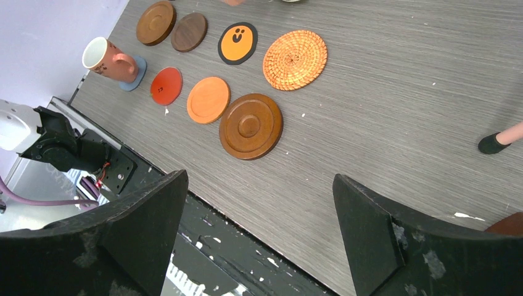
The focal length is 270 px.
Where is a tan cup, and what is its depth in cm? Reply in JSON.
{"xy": [104, 58], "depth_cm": 50.2}
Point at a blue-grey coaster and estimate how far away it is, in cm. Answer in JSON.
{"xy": [127, 86], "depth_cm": 58.5}
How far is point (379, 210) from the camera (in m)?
0.091
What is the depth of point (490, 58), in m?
0.319
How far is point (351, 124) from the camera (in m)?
0.367
